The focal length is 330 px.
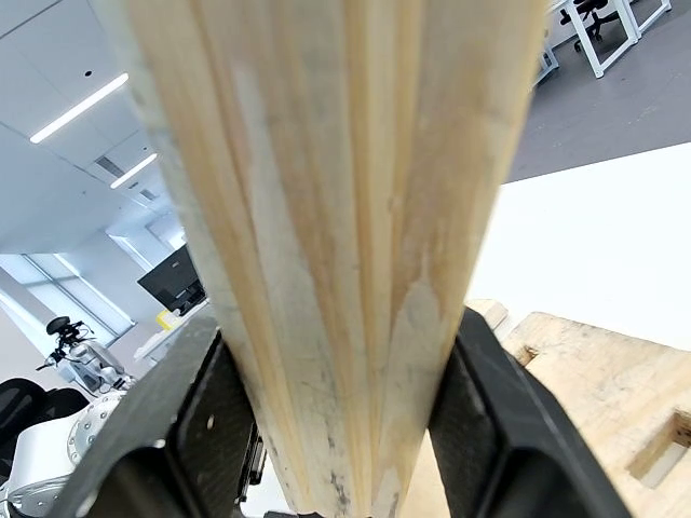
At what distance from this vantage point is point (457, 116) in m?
0.043

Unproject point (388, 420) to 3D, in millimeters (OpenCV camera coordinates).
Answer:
(10, 30, 70)

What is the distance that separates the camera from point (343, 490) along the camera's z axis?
8.5 cm

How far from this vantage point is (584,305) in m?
0.257

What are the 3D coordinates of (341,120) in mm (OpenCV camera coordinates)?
(0, -20, 42)

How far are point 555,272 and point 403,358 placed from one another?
0.308 m

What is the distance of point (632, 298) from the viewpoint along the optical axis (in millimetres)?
235

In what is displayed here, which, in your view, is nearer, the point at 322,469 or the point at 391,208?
the point at 391,208

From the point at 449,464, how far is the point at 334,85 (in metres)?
0.072

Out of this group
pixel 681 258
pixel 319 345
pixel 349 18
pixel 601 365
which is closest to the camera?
pixel 349 18

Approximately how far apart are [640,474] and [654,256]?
184 millimetres

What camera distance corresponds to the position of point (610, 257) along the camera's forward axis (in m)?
0.276

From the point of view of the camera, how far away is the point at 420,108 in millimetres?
42

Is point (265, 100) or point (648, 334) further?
point (648, 334)

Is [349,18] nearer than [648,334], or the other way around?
[349,18]

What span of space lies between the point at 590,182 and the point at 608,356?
0.277 m

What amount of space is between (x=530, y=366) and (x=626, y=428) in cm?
6.3

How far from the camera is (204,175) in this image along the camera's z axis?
0.047m

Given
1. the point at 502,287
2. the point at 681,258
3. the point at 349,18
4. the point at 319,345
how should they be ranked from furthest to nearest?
the point at 502,287 > the point at 681,258 > the point at 319,345 > the point at 349,18

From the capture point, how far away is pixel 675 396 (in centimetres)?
15.2

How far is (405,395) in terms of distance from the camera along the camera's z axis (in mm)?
67

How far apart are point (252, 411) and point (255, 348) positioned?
25 mm

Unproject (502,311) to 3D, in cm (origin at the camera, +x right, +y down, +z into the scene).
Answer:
(14.3, 2.8, 29.2)
